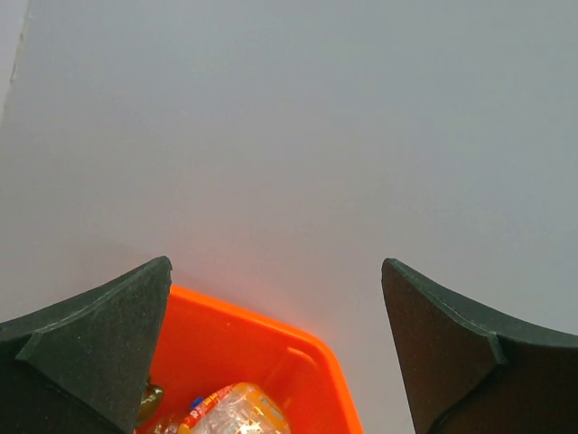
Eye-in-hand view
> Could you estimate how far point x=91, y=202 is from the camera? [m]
0.450 metres or so.
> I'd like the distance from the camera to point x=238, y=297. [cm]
Depth: 47.3 centimetres.
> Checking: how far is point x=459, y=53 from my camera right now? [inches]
I'd estimate 14.6 inches.
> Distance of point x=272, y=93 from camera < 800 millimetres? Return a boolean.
True
